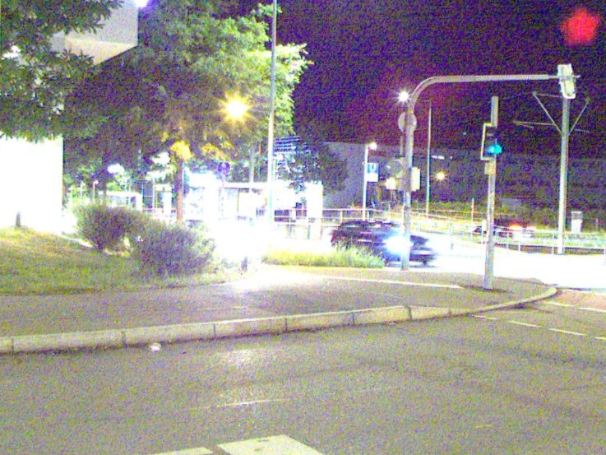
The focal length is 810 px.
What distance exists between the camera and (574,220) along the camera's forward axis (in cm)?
6224

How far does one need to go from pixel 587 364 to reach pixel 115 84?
29939 millimetres

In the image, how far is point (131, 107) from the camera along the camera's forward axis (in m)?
29.3

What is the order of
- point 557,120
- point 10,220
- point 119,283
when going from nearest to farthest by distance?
point 119,283 → point 10,220 → point 557,120

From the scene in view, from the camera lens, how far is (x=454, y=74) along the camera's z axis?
2341cm

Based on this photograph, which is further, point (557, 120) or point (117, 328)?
point (557, 120)

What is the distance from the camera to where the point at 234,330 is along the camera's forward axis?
8.71 metres

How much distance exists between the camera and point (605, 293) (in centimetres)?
1455

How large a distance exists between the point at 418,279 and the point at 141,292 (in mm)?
6084

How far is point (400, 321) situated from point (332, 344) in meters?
2.27

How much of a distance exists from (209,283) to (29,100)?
5061mm

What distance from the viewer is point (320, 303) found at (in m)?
10.1

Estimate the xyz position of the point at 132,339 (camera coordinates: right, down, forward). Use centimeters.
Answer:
(-171, 107, 798)

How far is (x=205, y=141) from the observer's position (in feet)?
101

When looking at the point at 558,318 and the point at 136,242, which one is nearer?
the point at 558,318

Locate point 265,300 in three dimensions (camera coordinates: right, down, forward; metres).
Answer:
(-0.47, 0.86, 9.93)

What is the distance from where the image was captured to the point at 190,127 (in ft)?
102

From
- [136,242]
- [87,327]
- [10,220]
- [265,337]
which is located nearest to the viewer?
[87,327]

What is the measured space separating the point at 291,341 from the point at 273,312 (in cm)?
101

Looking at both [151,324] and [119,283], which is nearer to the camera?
[151,324]

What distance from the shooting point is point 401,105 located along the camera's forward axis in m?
22.6

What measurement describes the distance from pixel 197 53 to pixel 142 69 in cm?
290

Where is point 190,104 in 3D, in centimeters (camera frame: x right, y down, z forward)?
(-453, -468, 3187)
